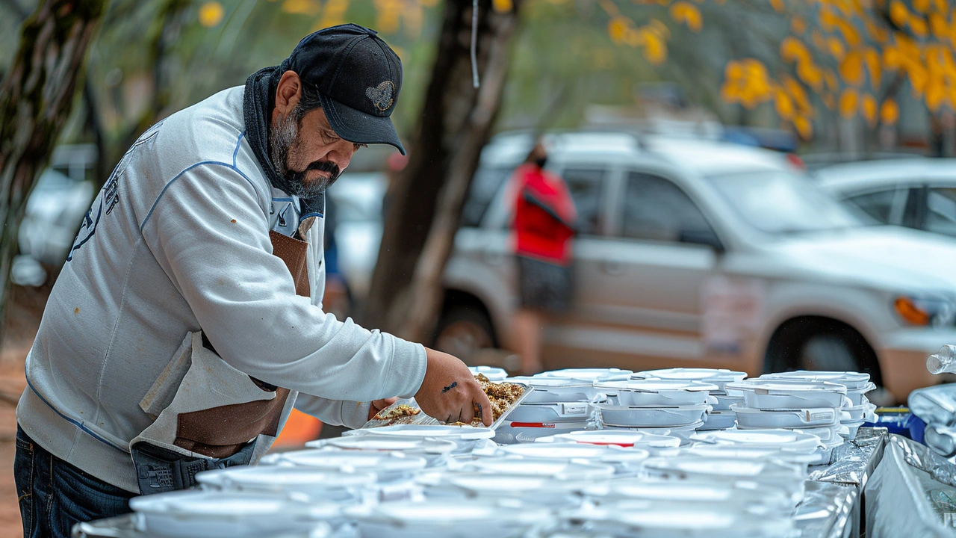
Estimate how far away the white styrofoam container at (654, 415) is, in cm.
497.3
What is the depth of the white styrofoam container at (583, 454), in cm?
399.8
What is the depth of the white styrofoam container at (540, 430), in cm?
521.5
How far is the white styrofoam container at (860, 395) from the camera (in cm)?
553.1
